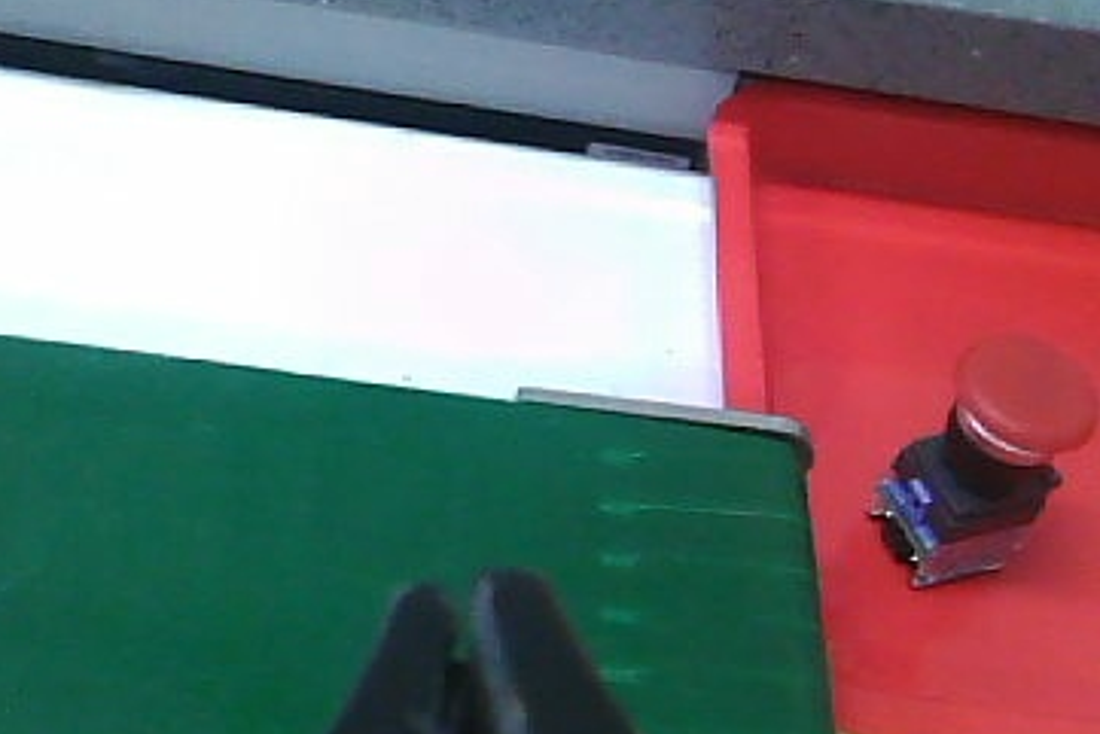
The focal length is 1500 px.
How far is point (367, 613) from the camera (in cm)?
34.1
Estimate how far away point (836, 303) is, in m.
0.520
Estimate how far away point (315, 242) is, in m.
0.512
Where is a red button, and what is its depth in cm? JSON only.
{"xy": [1028, 400], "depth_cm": 39.8}
